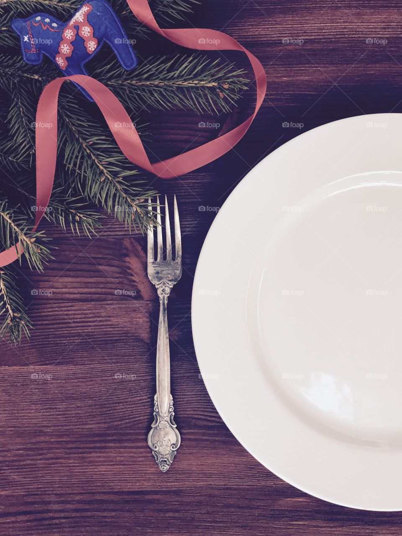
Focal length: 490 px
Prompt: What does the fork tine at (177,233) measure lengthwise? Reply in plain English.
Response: 4.7 centimeters.

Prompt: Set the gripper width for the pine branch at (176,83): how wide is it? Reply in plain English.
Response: The pine branch at (176,83): about 3.2 centimeters.

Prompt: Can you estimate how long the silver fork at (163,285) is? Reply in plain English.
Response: It's 19.3 centimeters long.

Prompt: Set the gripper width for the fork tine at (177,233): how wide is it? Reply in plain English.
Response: 0.4 centimeters wide.

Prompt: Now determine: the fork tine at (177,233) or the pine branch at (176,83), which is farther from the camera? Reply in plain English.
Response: The fork tine is the more distant one.

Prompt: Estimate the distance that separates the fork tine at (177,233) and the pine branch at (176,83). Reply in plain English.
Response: roughly 10.0 centimeters

